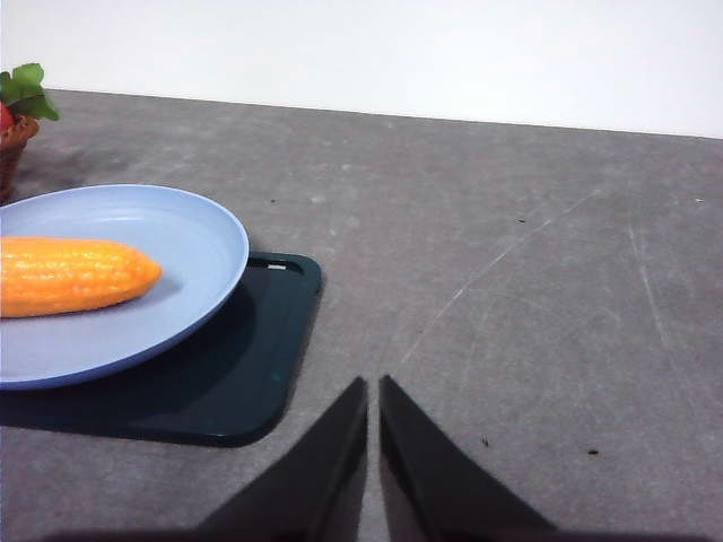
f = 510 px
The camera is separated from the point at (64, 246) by 12 in.
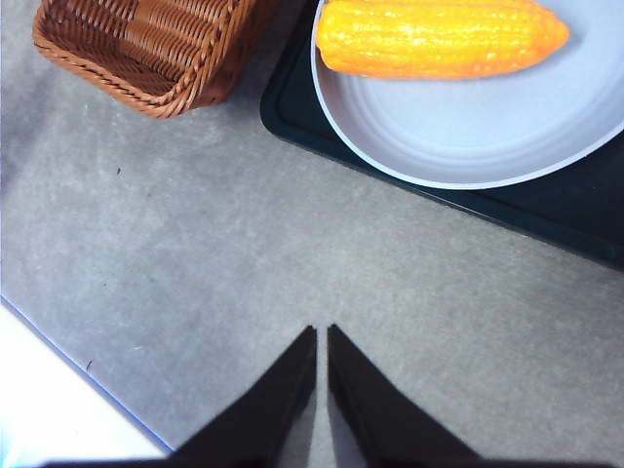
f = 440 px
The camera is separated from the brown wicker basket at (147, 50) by 15 in.
